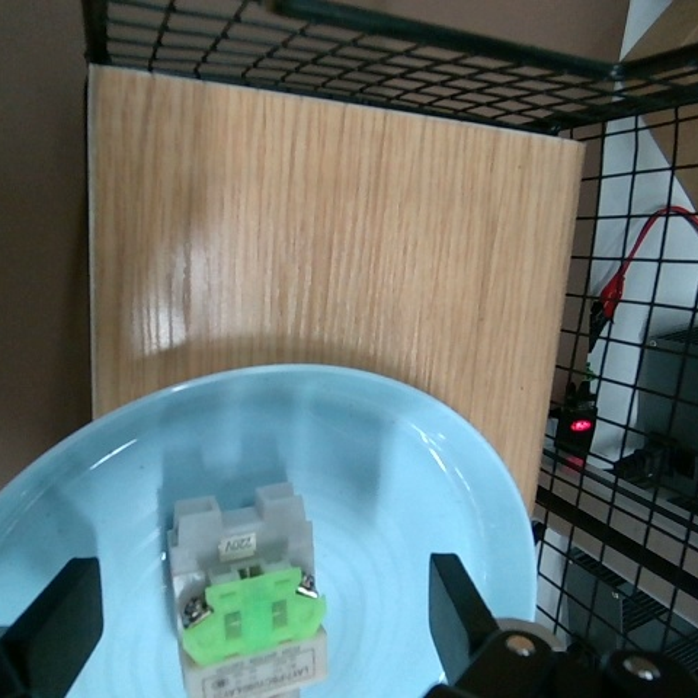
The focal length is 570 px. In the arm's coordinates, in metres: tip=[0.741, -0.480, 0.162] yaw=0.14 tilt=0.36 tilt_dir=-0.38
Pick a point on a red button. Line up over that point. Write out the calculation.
Red button: at (247, 605)
Where the gripper would land: (268, 568)
Offset right in the image: about -0.010 m
Offset up in the image: about 0.002 m
Image right, in the arm's axes = (cos(yaw), sin(yaw)) = (cos(0.14), sin(0.14)) = (0.990, 0.140)
Image up, in the arm's axes = (-sin(yaw), cos(yaw)) = (-0.140, 0.990)
Move = offset right * image right + offset up * image up = -0.010 * (0.990, 0.140) + 0.002 * (-0.140, 0.990) = (-0.010, 0.001) m
Goal = tip + move = (0.741, -0.480) + (-0.010, 0.001) = (0.731, -0.479) m
Length of the move = sqrt((-0.010)^2 + 0.001^2) = 0.010 m
Already lined up (within 0.02 m)? 0.010 < 0.02, so yes
